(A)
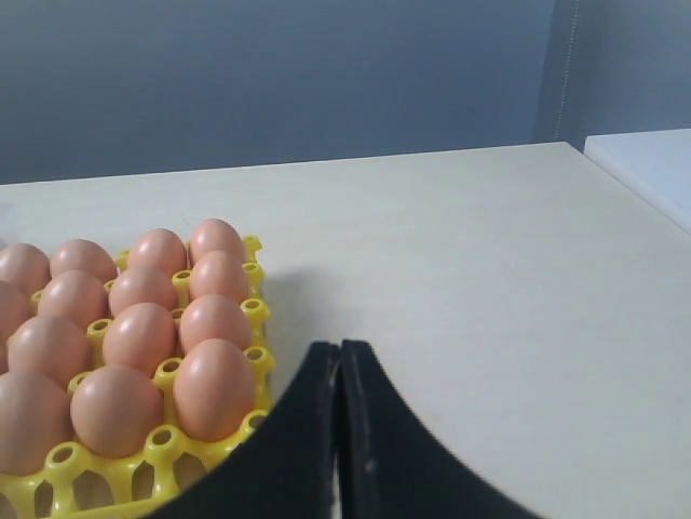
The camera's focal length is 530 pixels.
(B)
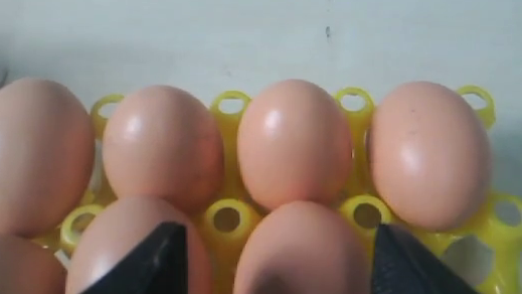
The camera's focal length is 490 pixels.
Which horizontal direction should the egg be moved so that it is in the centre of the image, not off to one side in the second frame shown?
left

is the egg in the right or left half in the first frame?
left

